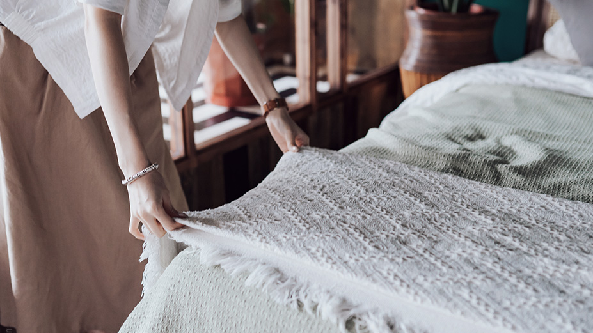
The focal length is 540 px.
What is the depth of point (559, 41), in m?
1.905
